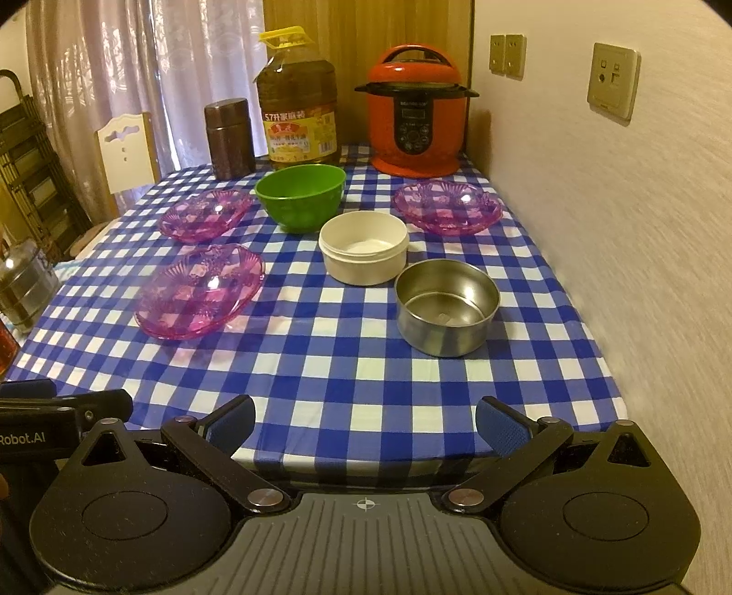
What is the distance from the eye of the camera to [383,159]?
26.99 inches

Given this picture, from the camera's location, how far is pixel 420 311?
384 mm

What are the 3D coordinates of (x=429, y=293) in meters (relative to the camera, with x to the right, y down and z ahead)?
(0.077, -0.027, 0.398)

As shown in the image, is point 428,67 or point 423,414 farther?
point 428,67

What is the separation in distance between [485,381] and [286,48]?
70.9cm

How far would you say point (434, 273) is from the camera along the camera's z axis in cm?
39.1

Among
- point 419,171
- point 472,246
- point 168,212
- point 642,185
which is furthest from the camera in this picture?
point 419,171

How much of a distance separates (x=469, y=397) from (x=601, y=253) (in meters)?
0.235

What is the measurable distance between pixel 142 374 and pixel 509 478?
0.396 m

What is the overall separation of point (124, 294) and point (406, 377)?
0.436 meters

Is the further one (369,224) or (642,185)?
(369,224)

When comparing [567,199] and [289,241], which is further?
[289,241]

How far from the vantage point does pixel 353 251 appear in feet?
1.576

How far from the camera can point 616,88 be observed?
227 millimetres

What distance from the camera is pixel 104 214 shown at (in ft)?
5.732

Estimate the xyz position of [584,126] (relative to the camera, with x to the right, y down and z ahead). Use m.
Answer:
(0.275, -0.238, 0.312)

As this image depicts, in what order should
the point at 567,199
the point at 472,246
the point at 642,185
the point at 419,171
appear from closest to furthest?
the point at 642,185 → the point at 567,199 → the point at 472,246 → the point at 419,171

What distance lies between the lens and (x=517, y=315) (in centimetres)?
37.9

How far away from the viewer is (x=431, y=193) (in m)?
0.569

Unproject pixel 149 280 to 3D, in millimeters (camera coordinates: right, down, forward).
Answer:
(-336, -56, 459)

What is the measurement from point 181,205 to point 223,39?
1276 mm

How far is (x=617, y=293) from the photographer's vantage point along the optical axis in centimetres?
30.3
